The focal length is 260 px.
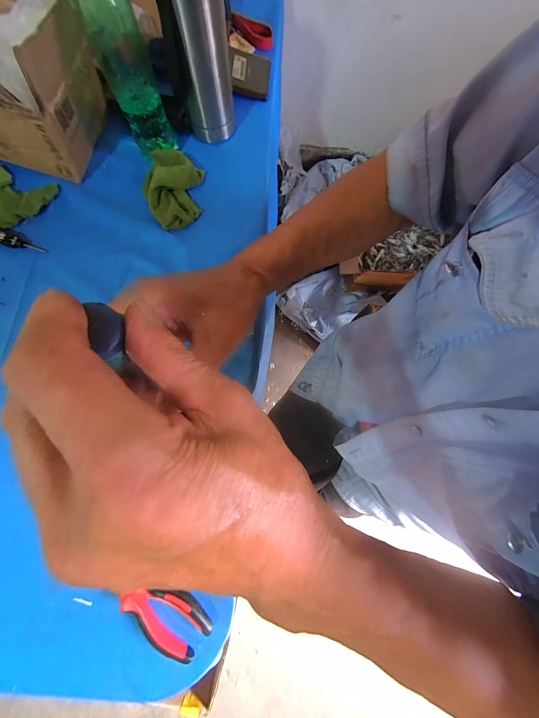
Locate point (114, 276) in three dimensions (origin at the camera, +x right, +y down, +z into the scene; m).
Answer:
(-0.234, -0.125, 0.385)

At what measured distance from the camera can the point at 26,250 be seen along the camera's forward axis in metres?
0.388

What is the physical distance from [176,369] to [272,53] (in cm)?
67.1

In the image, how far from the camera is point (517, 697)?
0.137 m

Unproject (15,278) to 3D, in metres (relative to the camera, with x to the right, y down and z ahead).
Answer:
(-0.378, -0.119, 0.380)

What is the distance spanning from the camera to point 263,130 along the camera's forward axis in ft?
1.465

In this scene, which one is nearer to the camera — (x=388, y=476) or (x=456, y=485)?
(x=456, y=485)

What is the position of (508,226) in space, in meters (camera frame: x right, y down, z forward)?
(0.164, -0.091, 0.175)

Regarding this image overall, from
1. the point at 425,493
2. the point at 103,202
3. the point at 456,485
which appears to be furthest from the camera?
the point at 103,202

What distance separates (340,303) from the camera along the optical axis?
101.5 centimetres

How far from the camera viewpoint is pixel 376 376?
1.170ft

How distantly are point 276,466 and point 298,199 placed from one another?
39.88 inches

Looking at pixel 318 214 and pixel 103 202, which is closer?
pixel 318 214

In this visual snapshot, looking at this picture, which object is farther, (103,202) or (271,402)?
(271,402)

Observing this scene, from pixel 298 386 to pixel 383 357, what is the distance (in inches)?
5.41

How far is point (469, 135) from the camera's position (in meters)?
0.198

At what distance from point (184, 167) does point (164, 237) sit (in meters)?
0.110

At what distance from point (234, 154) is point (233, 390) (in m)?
0.483

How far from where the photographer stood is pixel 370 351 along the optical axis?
0.379m

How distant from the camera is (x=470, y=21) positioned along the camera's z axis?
0.583 metres

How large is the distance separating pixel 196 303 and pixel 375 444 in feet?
0.963

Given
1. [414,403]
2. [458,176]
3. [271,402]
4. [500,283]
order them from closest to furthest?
[500,283]
[458,176]
[414,403]
[271,402]

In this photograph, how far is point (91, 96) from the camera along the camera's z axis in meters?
0.386
